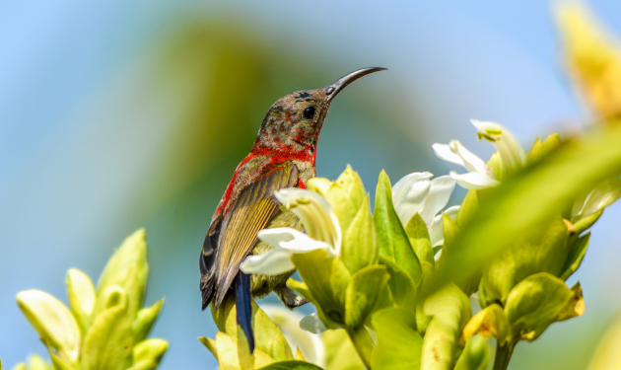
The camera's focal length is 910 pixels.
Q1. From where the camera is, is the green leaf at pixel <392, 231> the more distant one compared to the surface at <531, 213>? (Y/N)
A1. Y

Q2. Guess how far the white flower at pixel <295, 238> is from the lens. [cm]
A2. about 26.2 centimeters

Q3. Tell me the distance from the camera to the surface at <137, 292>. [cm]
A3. about 28.1 centimeters

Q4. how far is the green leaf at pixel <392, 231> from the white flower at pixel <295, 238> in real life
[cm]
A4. about 2.8 centimeters

